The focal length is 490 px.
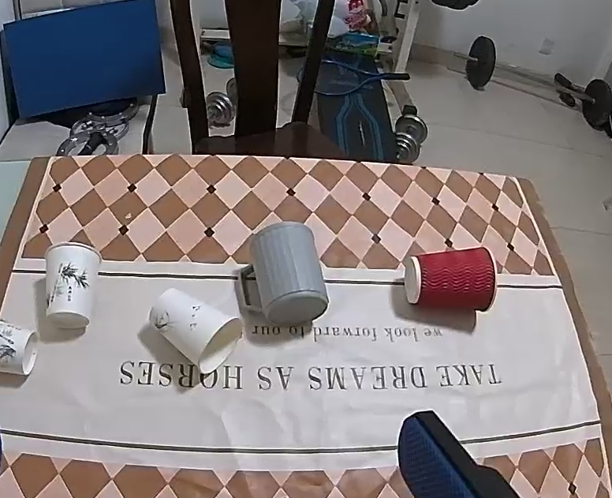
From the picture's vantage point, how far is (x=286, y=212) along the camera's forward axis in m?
0.690

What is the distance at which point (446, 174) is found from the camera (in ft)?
2.647

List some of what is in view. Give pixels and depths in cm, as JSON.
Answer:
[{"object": "red ribbed paper cup", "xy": [451, 277], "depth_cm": 58.3}, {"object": "grey ribbed mug", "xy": [286, 271], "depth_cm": 53.6}]

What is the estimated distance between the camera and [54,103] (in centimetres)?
115.8

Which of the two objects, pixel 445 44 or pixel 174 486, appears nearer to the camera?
pixel 174 486

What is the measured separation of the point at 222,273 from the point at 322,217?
0.174m

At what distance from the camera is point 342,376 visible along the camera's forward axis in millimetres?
549

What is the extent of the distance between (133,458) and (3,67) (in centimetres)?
113.9

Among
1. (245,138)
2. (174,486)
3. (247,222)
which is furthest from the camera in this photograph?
(245,138)

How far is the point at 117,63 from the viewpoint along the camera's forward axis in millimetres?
1175

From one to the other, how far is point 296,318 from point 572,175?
2.149 meters

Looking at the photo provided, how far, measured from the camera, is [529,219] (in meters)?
0.778

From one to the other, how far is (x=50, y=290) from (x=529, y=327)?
2.085 ft

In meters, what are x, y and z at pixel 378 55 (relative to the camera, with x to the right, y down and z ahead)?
(0.380, -0.908, 2.169)

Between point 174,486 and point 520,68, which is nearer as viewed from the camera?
point 174,486

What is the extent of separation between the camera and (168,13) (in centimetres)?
218.9

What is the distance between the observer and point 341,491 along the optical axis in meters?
0.466

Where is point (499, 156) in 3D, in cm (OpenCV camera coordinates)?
(91.3, -42.2, 209.7)
